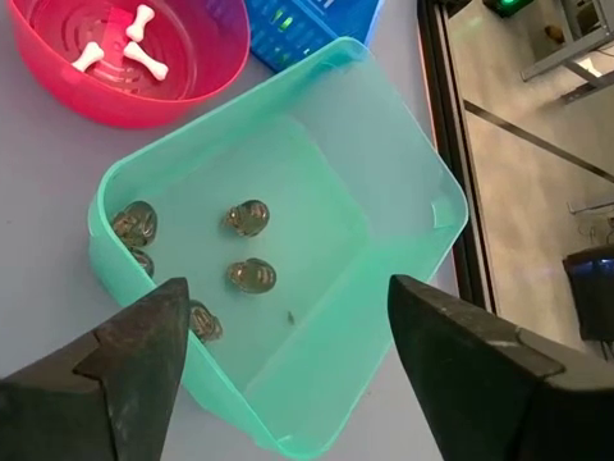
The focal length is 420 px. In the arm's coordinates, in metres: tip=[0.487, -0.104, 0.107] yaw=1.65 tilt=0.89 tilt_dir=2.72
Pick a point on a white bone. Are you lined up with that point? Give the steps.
White bone: at (157, 68)
Going straight down, the gripper lands at: (152, 344)
Error right in the picture ≈ -0.016 m
Error up in the picture ≈ 0.143 m
Picture right, in the arm's axes = (cos(yaw), sin(yaw)) = (cos(1.65), sin(1.65)) = (-0.079, 0.997)
Picture up, in the arm's axes = (-sin(yaw), cos(yaw)) = (-0.997, -0.079)
Move = error right × picture right + error up × picture up = -0.016 × (-0.079, 0.997) + 0.143 × (-0.997, -0.079) = (-0.141, -0.027) m
Goal = tip + move = (0.487, -0.104) + (-0.141, -0.027) = (0.346, -0.131) m
Length of the move = √((-0.141)² + (-0.027)²) = 0.144 m
Lined up (within 0.02 m)? 0.144 ≥ 0.02, so no
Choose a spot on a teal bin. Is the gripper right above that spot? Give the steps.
Teal bin: at (314, 146)
Going straight down, the gripper lands at: (152, 344)
Error right in the picture ≈ 0.099 m
Error up in the picture ≈ 0.137 m
Picture right, in the arm's axes = (cos(yaw), sin(yaw)) = (cos(1.65), sin(1.65)) = (-0.079, 0.997)
Picture up, in the arm's axes = (-sin(yaw), cos(yaw)) = (-0.997, -0.079)
Move = error right × picture right + error up × picture up = 0.099 × (-0.079, 0.997) + 0.137 × (-0.997, -0.079) = (-0.144, 0.088) m
Goal = tip + move = (0.487, -0.104) + (-0.144, 0.088) = (0.343, -0.016) m
Length of the move = √((-0.144)² + 0.088²) = 0.169 m
Lined up (within 0.02 m)? 0.169 ≥ 0.02, so no
